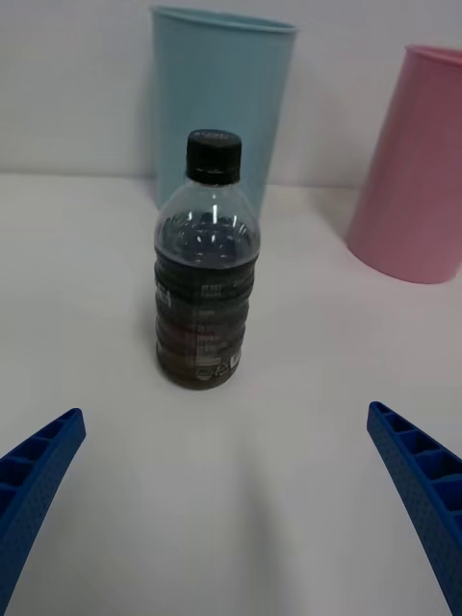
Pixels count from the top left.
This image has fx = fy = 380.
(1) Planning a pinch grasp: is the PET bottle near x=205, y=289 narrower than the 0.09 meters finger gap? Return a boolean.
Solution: true
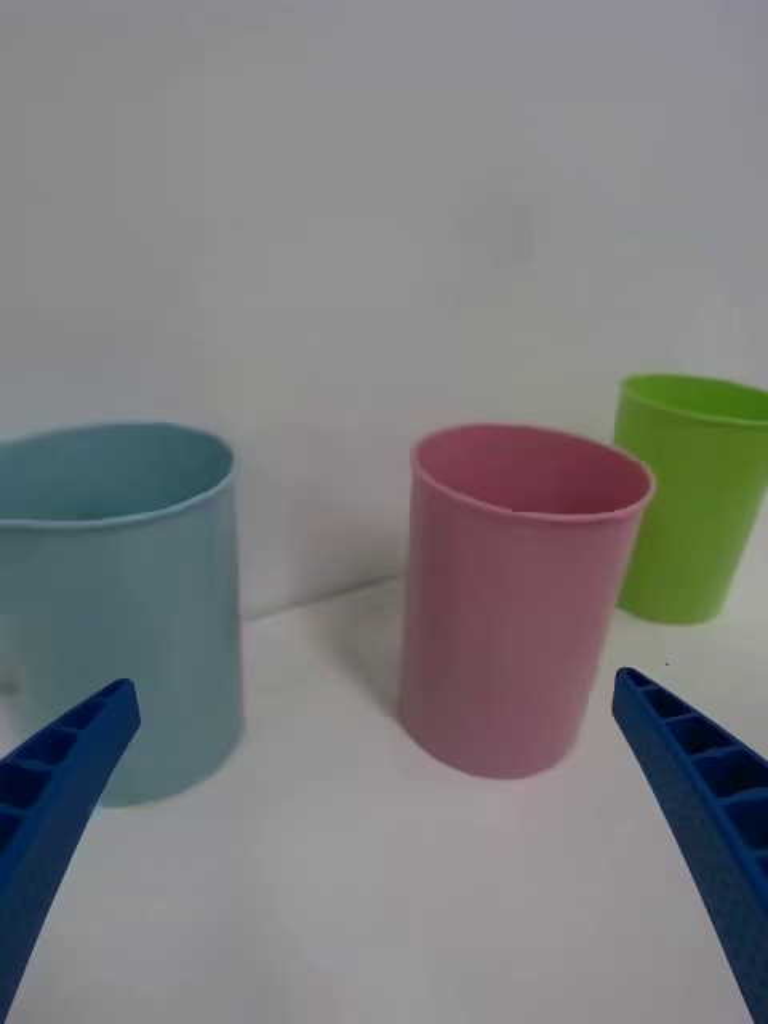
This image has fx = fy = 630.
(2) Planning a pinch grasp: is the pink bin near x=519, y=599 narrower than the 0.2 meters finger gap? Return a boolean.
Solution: true
